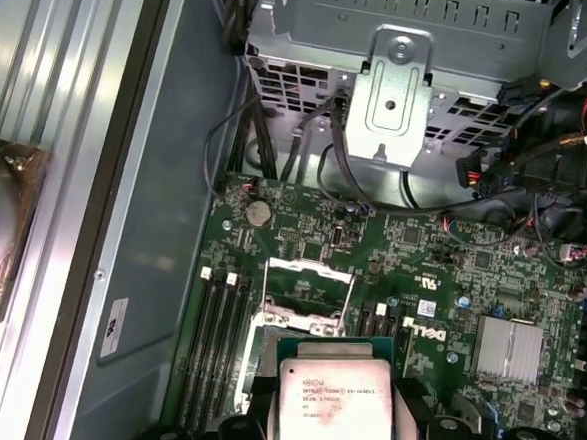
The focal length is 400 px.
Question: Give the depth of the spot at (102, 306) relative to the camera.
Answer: 17.3 centimetres

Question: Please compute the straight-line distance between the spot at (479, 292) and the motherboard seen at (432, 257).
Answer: 4.5 centimetres

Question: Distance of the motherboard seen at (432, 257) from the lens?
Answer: 30.9 centimetres

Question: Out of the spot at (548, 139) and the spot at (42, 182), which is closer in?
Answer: the spot at (548, 139)

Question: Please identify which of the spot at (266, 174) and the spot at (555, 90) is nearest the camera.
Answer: the spot at (555, 90)

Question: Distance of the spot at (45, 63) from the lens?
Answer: 37.7 centimetres

